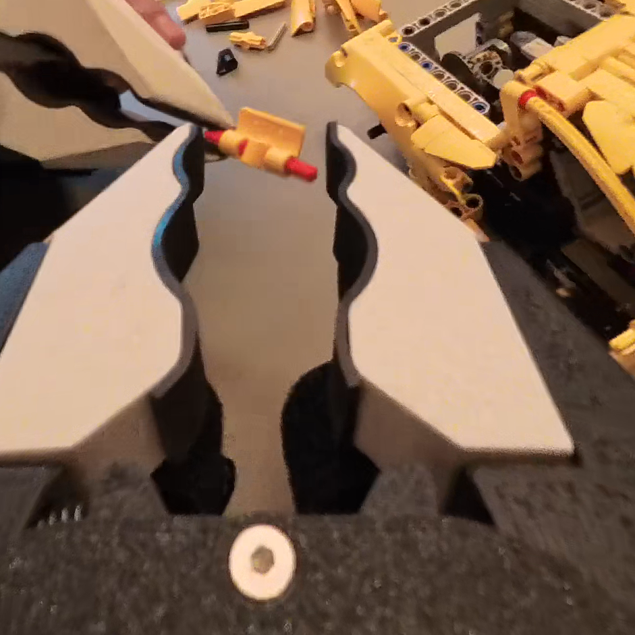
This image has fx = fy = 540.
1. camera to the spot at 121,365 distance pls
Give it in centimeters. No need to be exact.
The depth is 7 cm.
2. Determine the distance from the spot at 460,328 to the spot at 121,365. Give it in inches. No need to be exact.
Around 2 in.
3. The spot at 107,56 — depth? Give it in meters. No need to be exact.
Close to 0.15 m.
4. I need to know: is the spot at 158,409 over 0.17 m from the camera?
no
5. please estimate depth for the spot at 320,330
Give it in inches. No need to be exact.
Around 9 in.
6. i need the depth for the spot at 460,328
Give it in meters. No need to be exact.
0.08 m, roughly.
